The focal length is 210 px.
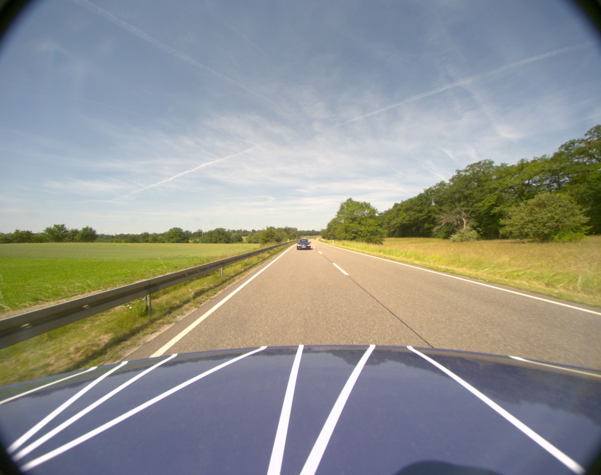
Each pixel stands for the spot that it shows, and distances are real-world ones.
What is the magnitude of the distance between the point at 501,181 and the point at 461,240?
2523 centimetres

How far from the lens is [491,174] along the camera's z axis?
57261 mm

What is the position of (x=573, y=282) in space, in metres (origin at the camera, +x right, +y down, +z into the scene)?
(8.29, 1.29, 6.42)

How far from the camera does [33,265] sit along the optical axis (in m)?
31.0

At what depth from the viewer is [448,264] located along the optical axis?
39.0ft

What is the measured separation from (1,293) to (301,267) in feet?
72.0

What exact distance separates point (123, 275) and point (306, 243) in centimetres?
2019

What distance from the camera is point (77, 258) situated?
41546 millimetres

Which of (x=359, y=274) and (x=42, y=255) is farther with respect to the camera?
(x=42, y=255)

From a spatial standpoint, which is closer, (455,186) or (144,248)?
(455,186)

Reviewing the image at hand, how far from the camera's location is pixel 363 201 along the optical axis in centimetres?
6018

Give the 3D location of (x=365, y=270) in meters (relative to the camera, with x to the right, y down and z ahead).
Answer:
(3.10, 1.50, 10.32)

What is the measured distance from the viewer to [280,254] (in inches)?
822

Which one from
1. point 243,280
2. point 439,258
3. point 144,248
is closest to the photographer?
point 243,280

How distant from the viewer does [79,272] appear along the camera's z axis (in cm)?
2385

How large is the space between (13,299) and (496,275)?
26934 mm

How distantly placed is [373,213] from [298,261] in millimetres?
50720

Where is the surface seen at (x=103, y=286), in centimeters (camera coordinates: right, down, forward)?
(-1582, 371, 1684)

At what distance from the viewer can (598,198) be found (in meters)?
36.6

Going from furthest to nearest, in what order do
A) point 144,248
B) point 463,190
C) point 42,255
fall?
1. point 144,248
2. point 463,190
3. point 42,255

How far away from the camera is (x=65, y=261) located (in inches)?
1351

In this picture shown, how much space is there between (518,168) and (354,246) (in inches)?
1817

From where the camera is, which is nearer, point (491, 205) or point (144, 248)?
point (491, 205)
